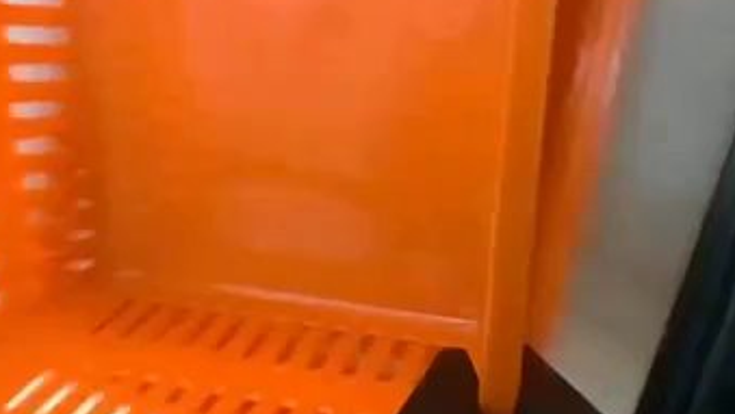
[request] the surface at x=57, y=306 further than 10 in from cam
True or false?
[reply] False
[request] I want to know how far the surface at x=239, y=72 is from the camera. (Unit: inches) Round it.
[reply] 7 in
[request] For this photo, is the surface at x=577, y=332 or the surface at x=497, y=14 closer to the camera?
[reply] The surface at x=497, y=14
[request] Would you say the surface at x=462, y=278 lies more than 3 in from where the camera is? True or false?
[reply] True
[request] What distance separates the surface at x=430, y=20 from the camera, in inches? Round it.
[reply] 7 in
